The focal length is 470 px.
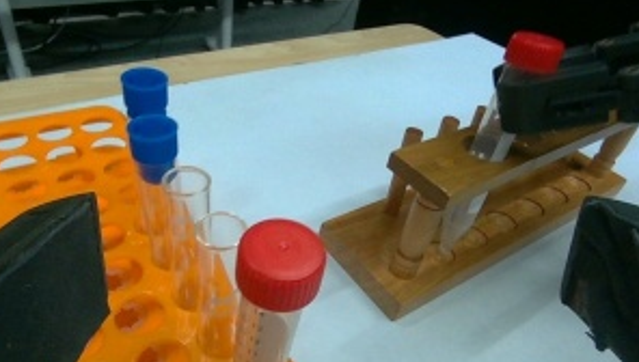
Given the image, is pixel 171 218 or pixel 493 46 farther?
pixel 493 46

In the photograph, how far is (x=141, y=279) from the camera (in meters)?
0.18

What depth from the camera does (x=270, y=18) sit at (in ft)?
7.56

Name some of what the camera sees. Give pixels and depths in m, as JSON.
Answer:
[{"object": "wooden rack", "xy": [469, 218], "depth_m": 0.252}]

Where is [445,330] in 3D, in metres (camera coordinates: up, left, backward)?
(-0.078, -0.065, -0.245)

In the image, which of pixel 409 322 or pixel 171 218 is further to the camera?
pixel 409 322

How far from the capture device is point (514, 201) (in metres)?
0.32

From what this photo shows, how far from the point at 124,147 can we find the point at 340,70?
0.917 feet

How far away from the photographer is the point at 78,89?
411 mm

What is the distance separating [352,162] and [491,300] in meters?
0.14

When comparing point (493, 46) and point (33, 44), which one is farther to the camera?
point (33, 44)

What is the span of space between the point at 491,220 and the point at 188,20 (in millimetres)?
2119

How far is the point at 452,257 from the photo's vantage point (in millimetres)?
268

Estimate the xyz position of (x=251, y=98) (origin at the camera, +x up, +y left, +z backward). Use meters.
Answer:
(0.072, 0.060, -0.407)

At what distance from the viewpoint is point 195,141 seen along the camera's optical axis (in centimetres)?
34.3

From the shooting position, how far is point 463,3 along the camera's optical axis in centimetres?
128.2

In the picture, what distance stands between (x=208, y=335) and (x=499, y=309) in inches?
6.92

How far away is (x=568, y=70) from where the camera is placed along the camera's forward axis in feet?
0.66
